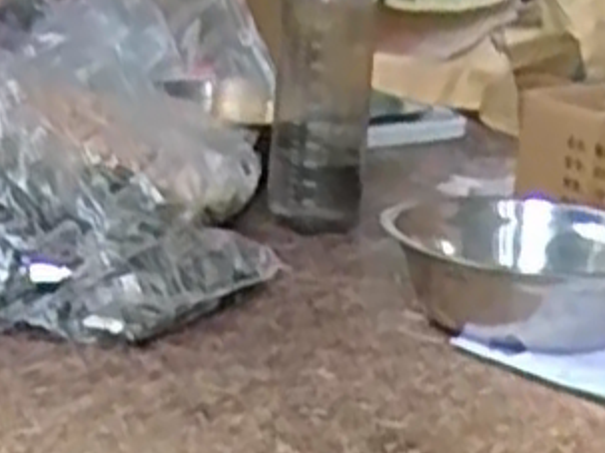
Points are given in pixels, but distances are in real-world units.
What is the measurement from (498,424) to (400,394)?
66 mm

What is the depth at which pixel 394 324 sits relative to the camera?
89.1 cm

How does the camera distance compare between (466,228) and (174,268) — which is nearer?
(174,268)

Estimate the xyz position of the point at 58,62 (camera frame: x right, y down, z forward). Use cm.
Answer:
(-18.2, -12.2, 95.1)

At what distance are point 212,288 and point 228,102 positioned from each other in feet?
1.558

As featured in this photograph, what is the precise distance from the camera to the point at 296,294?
0.924 m

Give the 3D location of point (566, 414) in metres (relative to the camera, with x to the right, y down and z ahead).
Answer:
(0.155, 0.111, 0.739)

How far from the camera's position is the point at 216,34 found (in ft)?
5.818

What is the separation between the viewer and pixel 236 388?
0.756m

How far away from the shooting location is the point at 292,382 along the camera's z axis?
2.529 ft

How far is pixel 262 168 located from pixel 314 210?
8.1cm

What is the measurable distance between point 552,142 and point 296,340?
30.9 cm

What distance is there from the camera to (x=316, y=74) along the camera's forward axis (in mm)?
1080

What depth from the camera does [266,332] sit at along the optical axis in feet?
2.791

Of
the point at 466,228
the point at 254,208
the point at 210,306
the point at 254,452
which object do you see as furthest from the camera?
the point at 254,208

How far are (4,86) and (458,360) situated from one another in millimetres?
369

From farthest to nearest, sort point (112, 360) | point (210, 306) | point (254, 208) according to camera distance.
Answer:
point (254, 208), point (210, 306), point (112, 360)

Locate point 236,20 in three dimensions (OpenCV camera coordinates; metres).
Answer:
(-0.089, -0.279, 1.722)

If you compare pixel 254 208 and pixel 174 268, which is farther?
pixel 254 208

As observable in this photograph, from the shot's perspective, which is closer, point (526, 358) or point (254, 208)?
point (526, 358)

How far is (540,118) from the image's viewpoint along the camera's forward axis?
103.0 cm

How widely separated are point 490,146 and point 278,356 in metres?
0.751

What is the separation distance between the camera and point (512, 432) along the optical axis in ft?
2.367
